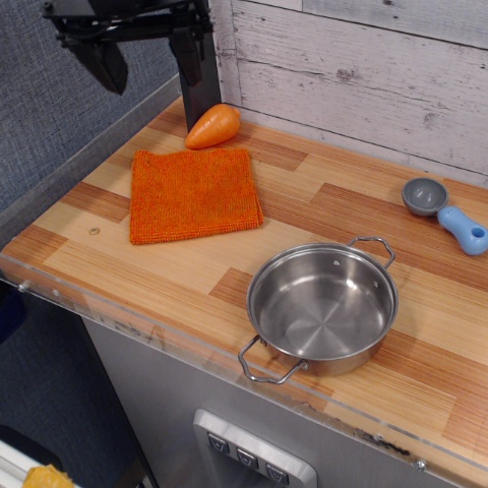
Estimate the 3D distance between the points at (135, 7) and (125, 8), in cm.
0.6
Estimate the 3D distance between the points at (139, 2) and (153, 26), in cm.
1.8
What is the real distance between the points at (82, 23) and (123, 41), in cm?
2.6
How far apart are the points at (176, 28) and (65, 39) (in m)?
0.077
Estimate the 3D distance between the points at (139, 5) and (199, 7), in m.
0.035
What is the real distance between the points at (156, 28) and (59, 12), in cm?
5.7
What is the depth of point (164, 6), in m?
0.361
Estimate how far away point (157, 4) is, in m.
0.362
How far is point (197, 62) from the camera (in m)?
0.396
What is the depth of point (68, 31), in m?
0.384
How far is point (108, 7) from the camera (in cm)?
36.0
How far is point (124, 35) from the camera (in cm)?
38.7
